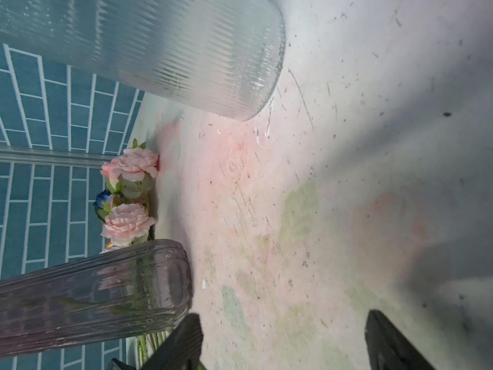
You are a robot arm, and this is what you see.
Would lifting the vase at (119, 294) straight up in the picture leave it on the right side of the image?
=> No.
Would packing the pink rose at (128, 223) away shrink the tally of items right of the gripper in the camera's view?
=> No.
Suppose we store range-from-camera for the vase and the pink rose at (128, 223). Which gets the minimum of the two ranges, the pink rose at (128, 223) or the vase?
=> The vase.
Splitting the image down the middle, would the right piece hold more or less of the vase than the left piece?
=> Less.
Imagine walking toward the camera from a point far beyond both objects along its line of sight. Which would you reach second, the pink rose at (128, 223) or the vase?
=> The vase.
After mirroring the image left-to-right, is the pink rose at (128, 223) on the right or left side?
=> Right.
